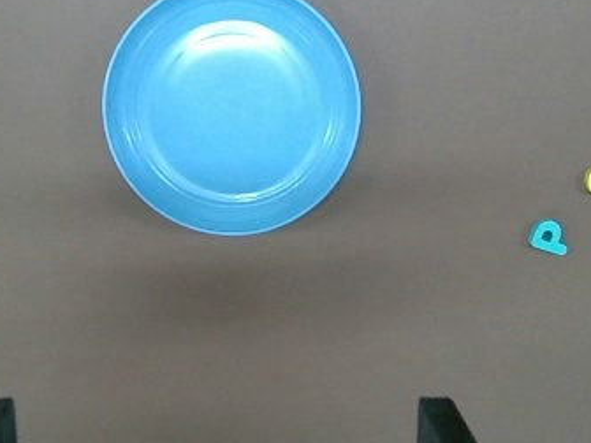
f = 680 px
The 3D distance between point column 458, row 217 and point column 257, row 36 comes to 221 mm.
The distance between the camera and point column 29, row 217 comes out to 552 mm.
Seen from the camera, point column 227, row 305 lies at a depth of 579 mm.
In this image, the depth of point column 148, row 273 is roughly 569 mm.
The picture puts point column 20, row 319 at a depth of 573 mm.
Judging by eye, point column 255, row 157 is 545 mm from the camera.
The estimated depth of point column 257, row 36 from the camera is 522 mm.
